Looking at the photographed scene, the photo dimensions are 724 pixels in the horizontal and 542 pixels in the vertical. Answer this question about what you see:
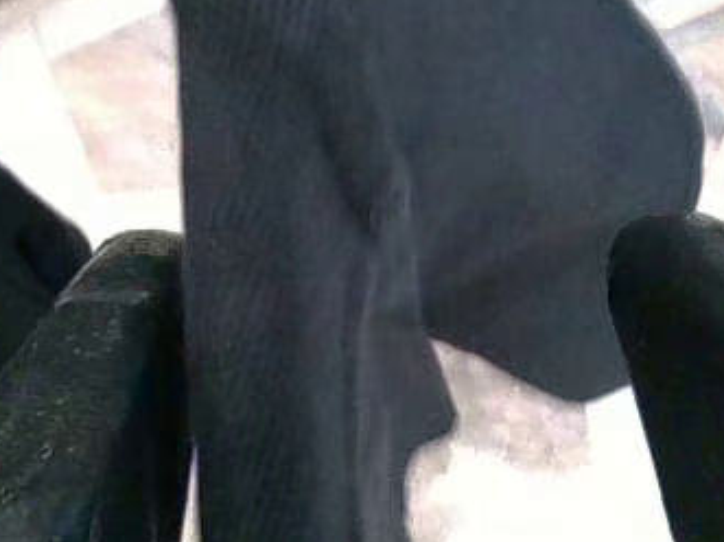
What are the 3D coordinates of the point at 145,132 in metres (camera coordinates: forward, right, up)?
(0.923, -0.228, 0.146)

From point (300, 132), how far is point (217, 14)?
0.44 inches

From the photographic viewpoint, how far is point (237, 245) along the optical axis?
6.9 cm

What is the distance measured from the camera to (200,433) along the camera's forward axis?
0.227ft

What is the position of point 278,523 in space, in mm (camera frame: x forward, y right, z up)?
(68, -6, -19)

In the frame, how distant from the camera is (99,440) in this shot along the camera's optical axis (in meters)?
0.062

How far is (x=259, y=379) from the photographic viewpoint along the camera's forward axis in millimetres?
69

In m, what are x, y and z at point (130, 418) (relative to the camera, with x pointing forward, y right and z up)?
(0.064, -0.017, -0.011)

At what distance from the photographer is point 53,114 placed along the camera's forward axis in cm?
94.0

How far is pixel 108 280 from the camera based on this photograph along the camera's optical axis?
0.075 meters

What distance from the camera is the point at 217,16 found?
6.8 centimetres

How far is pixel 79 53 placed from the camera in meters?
0.966

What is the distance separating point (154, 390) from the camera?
69mm
